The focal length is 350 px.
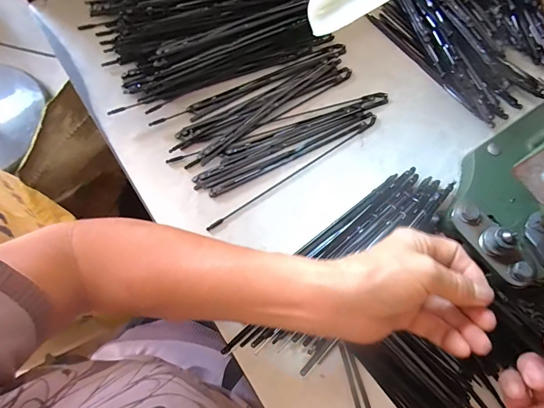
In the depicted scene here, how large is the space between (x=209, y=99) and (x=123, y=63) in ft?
0.340

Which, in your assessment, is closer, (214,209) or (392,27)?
(214,209)

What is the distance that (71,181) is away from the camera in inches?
19.64

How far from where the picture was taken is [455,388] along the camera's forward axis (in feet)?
0.924

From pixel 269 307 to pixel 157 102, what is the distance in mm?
245

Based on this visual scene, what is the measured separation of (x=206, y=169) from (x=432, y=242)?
21.6 cm

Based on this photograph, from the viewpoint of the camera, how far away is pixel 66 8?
1.363ft

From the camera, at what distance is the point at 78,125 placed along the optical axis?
0.499 metres

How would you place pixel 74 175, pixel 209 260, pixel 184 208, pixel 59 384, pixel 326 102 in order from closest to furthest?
pixel 59 384 → pixel 209 260 → pixel 184 208 → pixel 326 102 → pixel 74 175

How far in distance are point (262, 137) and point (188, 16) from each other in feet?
0.488

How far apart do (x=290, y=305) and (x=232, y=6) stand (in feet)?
1.055

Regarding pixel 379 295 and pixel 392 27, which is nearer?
pixel 379 295

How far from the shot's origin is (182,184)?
1.148 ft

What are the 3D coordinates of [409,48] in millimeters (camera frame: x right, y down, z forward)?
(155, -174, 387)

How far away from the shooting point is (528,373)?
0.216m

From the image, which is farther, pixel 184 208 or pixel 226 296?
pixel 184 208

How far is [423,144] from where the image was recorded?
356 millimetres

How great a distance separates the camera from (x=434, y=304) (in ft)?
0.804

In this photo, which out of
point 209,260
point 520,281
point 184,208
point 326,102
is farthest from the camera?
point 326,102

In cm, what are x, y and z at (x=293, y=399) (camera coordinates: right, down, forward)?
(1.8, 15.9, 28.8)

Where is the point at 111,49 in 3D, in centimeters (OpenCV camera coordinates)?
(-17.3, -16.7, 39.9)

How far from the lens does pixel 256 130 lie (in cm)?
36.3

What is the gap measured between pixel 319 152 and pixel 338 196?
0.050 meters
